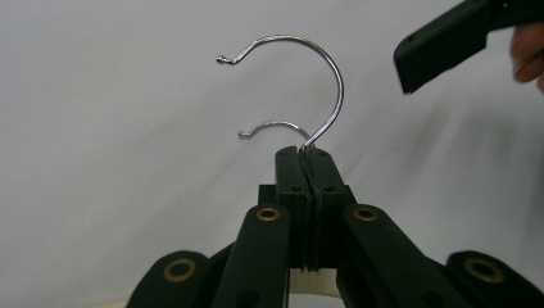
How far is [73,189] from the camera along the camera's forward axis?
0.159m

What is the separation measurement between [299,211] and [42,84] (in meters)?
0.222

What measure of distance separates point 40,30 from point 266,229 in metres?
0.282

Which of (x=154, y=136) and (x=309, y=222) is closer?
(x=309, y=222)

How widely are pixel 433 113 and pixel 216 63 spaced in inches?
7.01

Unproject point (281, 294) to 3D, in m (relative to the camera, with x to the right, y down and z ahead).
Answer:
(0.002, 0.024, 0.048)

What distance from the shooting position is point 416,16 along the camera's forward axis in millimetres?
297

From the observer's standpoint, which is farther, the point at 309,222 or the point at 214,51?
the point at 214,51

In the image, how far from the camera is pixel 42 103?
191 millimetres

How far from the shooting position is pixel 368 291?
0.062 meters

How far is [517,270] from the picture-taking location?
0.155 meters

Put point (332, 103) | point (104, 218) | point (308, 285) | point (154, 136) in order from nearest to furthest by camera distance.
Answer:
1. point (308, 285)
2. point (104, 218)
3. point (154, 136)
4. point (332, 103)

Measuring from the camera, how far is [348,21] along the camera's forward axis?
11.03 inches

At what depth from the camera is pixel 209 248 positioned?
0.148 m

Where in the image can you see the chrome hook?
[340,89]

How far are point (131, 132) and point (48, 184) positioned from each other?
0.054 meters

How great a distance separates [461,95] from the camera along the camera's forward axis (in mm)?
233

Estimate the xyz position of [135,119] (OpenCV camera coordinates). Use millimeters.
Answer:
(-94, -23, 190)
